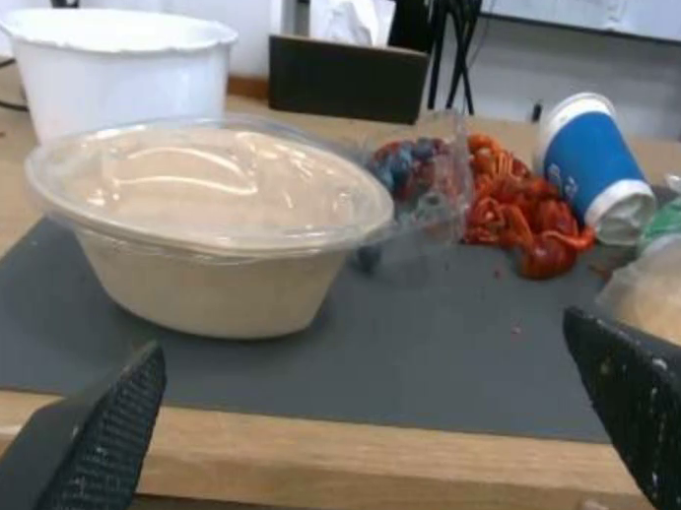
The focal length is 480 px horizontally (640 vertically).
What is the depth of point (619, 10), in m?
2.344
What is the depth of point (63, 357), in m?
0.263
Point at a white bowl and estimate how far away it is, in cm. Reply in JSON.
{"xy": [100, 69], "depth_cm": 41.3}
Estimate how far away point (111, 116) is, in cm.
43.8
